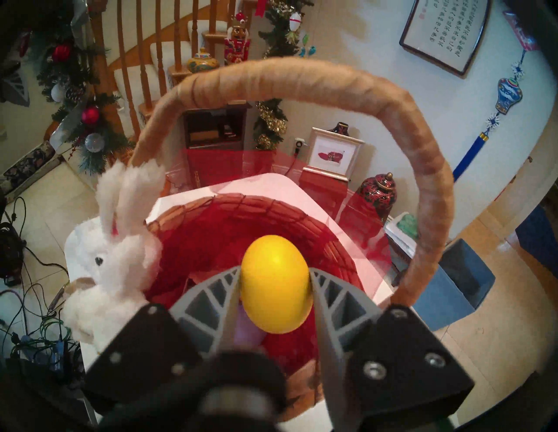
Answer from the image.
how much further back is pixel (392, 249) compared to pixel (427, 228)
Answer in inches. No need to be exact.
43 in.
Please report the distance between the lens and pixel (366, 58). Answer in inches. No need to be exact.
40 in.
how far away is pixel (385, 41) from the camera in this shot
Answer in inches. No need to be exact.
36 in.
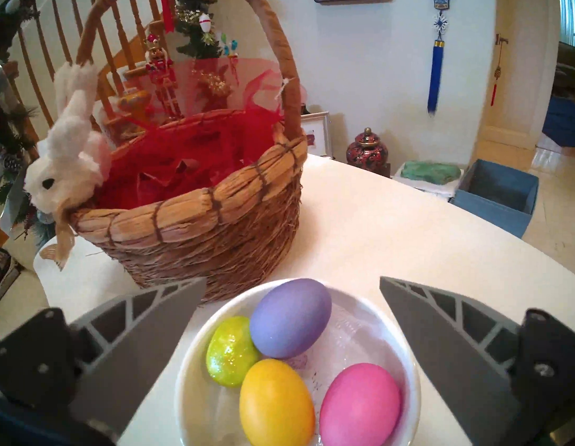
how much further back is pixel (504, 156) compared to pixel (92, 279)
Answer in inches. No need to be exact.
61 in.
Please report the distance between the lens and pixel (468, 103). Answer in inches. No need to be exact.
41 in.
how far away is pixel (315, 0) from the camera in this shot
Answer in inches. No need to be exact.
42 in.
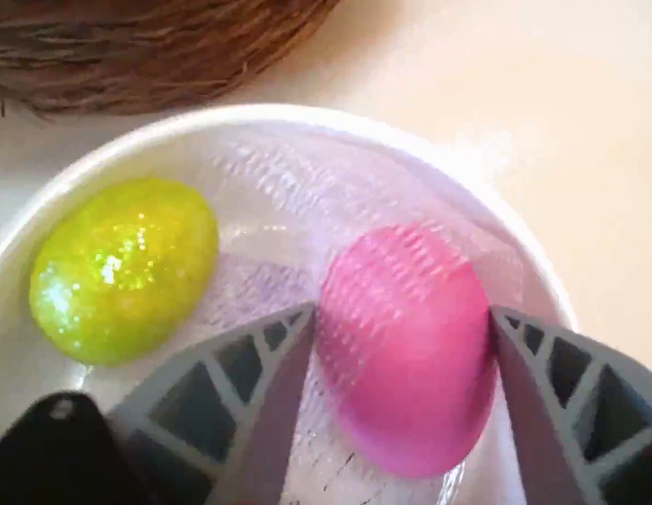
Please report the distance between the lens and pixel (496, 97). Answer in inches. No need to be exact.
9 in.
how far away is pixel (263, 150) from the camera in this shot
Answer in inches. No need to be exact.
6 in.
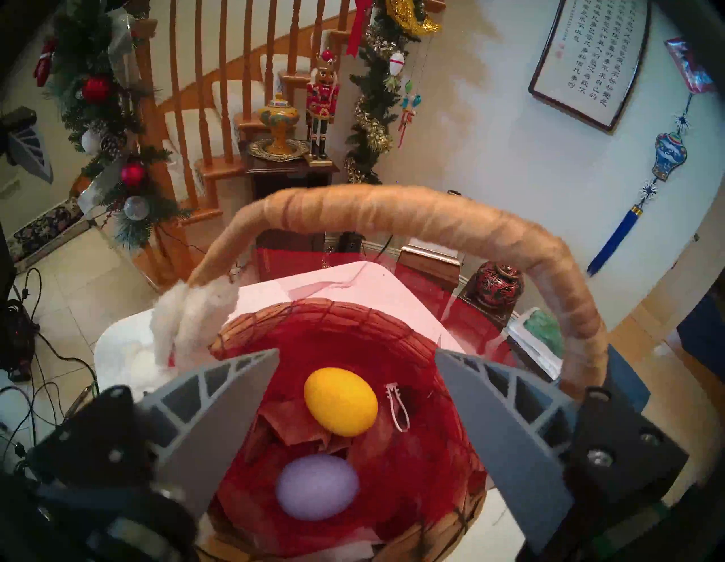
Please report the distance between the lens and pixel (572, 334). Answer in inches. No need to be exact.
3 in.
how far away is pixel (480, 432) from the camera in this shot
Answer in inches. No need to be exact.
3 in.
